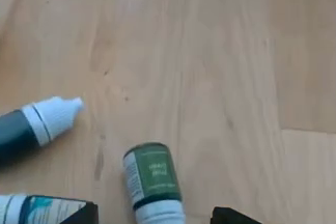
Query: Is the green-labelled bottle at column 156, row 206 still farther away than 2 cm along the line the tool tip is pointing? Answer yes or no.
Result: No.
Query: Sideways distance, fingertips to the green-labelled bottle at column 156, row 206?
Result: Right: 0.2 cm.
